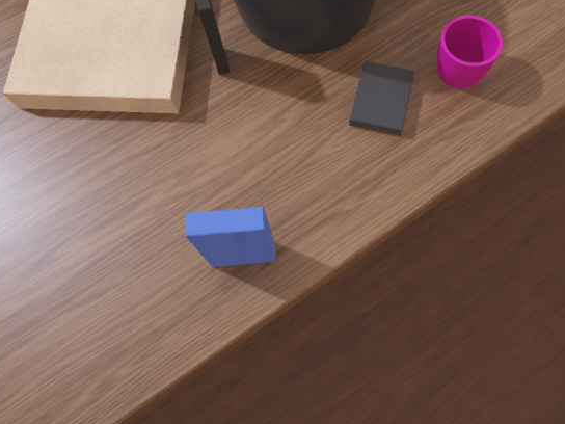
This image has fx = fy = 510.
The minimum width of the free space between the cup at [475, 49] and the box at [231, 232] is 21.8 centimeters.
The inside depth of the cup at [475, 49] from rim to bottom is 4.0 centimeters.
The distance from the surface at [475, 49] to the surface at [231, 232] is 30.5 centimeters.
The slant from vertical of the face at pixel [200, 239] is 1 degree.
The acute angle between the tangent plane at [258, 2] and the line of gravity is 2 degrees.
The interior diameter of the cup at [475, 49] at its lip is 4.8 centimeters.
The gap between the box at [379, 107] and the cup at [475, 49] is 2.2 centimeters.
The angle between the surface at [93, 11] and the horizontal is 0 degrees.
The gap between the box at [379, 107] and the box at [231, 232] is 13.0 centimeters.
